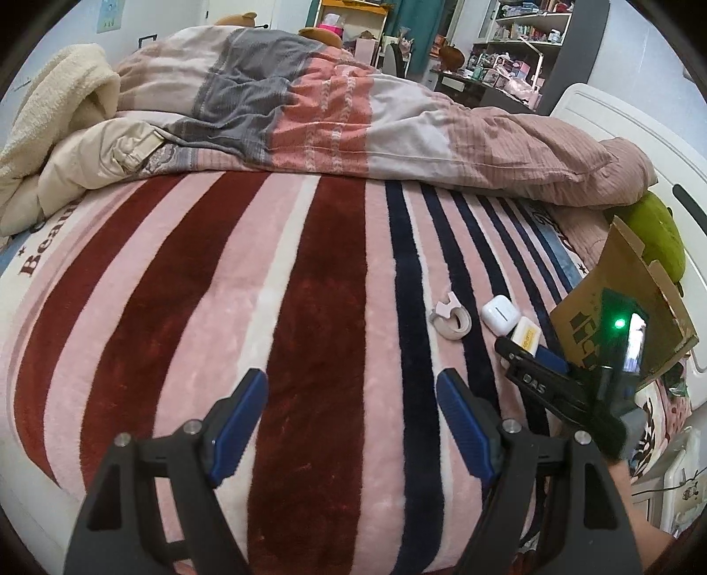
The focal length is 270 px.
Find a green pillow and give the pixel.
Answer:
[658,239]

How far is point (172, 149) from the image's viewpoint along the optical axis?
31.5 cm

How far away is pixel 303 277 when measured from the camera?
253mm

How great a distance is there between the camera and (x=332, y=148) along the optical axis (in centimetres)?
38.0

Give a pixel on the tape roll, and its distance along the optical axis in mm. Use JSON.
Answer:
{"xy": [455, 318], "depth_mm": 263}

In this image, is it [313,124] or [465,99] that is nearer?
[313,124]

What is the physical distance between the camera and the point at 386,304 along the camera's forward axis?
0.26m

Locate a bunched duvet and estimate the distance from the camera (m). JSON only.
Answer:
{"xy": [331, 110], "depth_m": 0.361}

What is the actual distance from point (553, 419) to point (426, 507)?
17.4 cm

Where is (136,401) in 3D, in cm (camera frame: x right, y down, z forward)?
(-16.0, 7.5, 14.2)

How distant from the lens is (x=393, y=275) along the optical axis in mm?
285

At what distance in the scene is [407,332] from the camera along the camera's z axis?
0.797 feet

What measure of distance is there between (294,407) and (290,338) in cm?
5.7

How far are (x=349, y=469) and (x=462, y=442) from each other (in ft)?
0.36

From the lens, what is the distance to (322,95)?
13.70 inches

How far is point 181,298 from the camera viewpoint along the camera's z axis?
0.677 ft

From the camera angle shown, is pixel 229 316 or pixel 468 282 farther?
pixel 468 282

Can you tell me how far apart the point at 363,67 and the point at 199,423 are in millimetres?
696

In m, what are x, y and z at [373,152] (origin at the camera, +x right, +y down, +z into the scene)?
(0.034, -0.236, 0.391)

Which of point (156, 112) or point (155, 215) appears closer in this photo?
point (155, 215)
